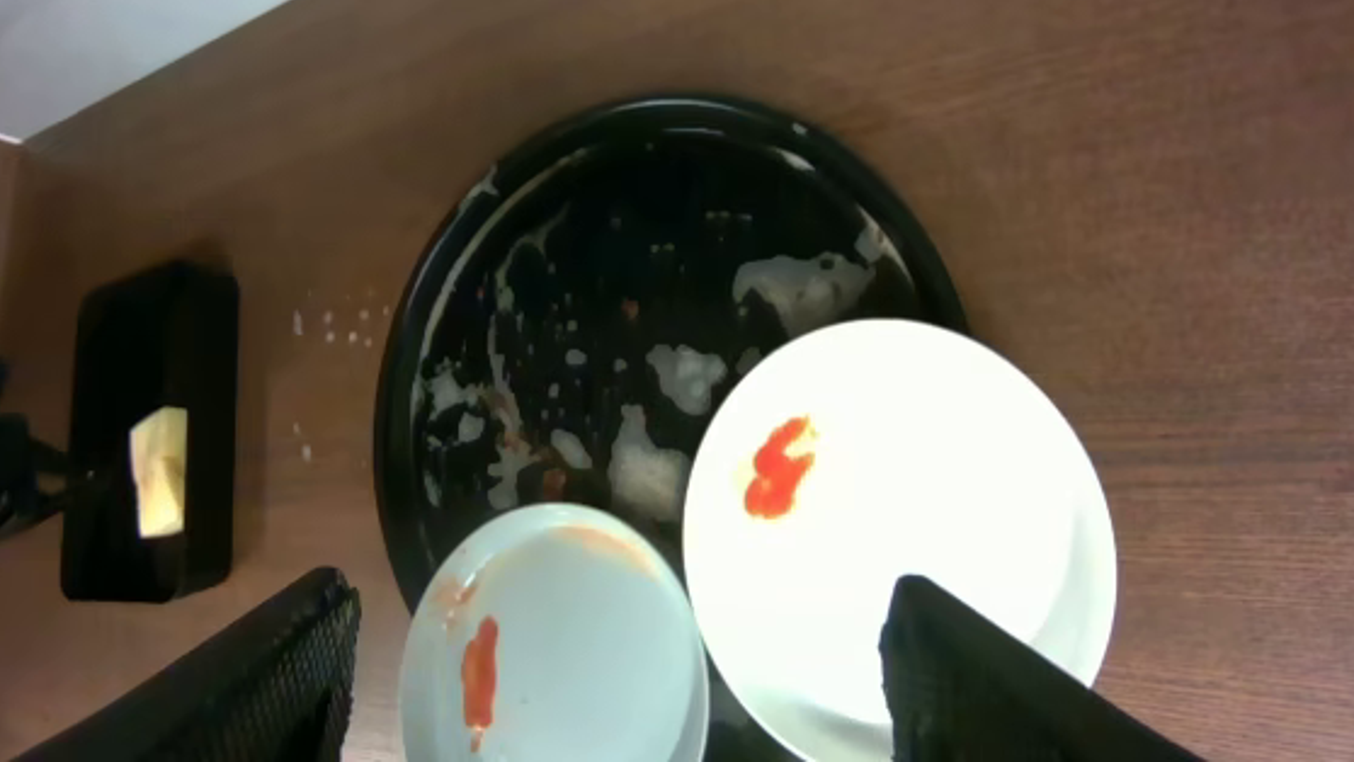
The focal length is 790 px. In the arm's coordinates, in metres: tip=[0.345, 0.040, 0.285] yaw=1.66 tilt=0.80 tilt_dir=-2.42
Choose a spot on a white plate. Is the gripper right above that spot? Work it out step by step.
White plate: at (899, 522)
Going straight down, the gripper lands at: (963, 514)
Offset right in the picture ≈ -0.028 m
Offset up in the picture ≈ -0.005 m
Picture right, in the arm's axes = (cos(yaw), sin(yaw)) = (cos(1.66), sin(1.66)) = (-0.089, 0.996)
Picture up, in the arm's axes = (-sin(yaw), cos(yaw)) = (-0.996, -0.089)
Move = offset right * picture right + offset up * picture up = -0.028 * (-0.089, 0.996) + (-0.005) * (-0.996, -0.089) = (0.007, -0.027) m
Goal = tip + move = (0.345, 0.040) + (0.007, -0.027) = (0.352, 0.013) m
Length of the move = sqrt(0.007^2 + (-0.027)^2) = 0.028 m
Lined up (within 0.02 m)? 0.028 >= 0.02, so no
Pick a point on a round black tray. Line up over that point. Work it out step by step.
Round black tray: at (571, 205)
Going straight down, the gripper lands at: (963, 514)
Offset right in the picture ≈ -0.210 m
Offset up in the picture ≈ 0.175 m
Picture right, in the arm's axes = (cos(yaw), sin(yaw)) = (cos(1.66), sin(1.66)) = (-0.089, 0.996)
Picture up, in the arm's axes = (-sin(yaw), cos(yaw)) = (-0.996, -0.089)
Move = offset right * picture right + offset up * picture up = -0.210 * (-0.089, 0.996) + 0.175 * (-0.996, -0.089) = (-0.156, -0.225) m
Goal = tip + move = (0.345, 0.040) + (-0.156, -0.225) = (0.189, -0.185) m
Length of the move = sqrt((-0.156)^2 + (-0.225)^2) = 0.274 m
Lined up before the move (within 0.02 m)? 0.274 >= 0.02, so no
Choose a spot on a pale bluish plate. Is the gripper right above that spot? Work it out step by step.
Pale bluish plate: at (561, 632)
Going straight down, the gripper lands at: (963, 514)
Offset right in the picture ≈ -0.209 m
Offset up in the picture ≈ -0.070 m
Picture right, in the arm's axes = (cos(yaw), sin(yaw)) = (cos(1.66), sin(1.66)) = (-0.089, 0.996)
Picture up, in the arm's axes = (-sin(yaw), cos(yaw)) = (-0.996, -0.089)
Move = offset right * picture right + offset up * picture up = -0.209 * (-0.089, 0.996) + (-0.070) * (-0.996, -0.089) = (0.088, -0.202) m
Goal = tip + move = (0.345, 0.040) + (0.088, -0.202) = (0.433, -0.162) m
Length of the move = sqrt(0.088^2 + (-0.202)^2) = 0.220 m
Lined up (within 0.02 m)? 0.220 >= 0.02, so no
